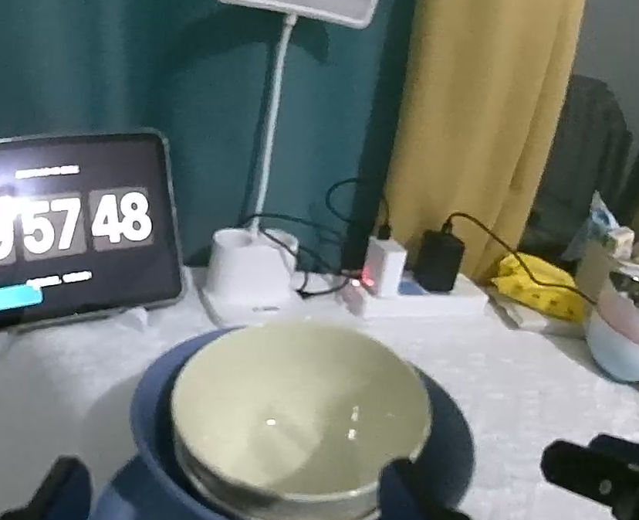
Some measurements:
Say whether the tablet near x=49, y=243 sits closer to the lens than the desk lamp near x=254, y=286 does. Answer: yes
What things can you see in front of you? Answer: I can see stacked bowls, a tablet showing a clock, a white lamp, a power strip with plugs and cables, a yellow packet and curtains.
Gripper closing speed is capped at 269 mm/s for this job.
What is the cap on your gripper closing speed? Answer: 269 mm/s
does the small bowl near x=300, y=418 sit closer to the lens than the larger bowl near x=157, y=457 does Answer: no
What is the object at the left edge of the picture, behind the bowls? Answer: It is a dark-screened tablet-like display showing large white clock digits.
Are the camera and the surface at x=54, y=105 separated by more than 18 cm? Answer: yes
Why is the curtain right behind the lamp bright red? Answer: The curtain right behind the lamp is not red; it is teal.
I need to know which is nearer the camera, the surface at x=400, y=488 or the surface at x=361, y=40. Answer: surface at x=400, y=488
